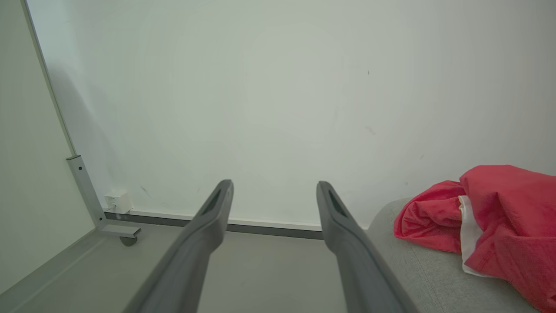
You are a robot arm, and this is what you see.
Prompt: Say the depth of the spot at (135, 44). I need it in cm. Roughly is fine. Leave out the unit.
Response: 68

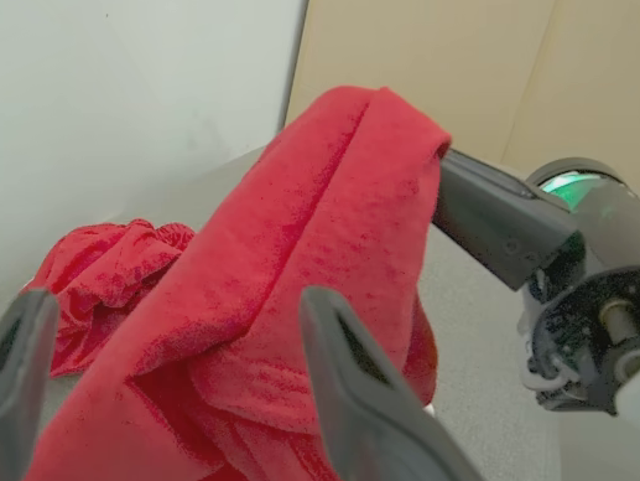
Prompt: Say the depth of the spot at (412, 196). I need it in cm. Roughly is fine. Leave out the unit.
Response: 20

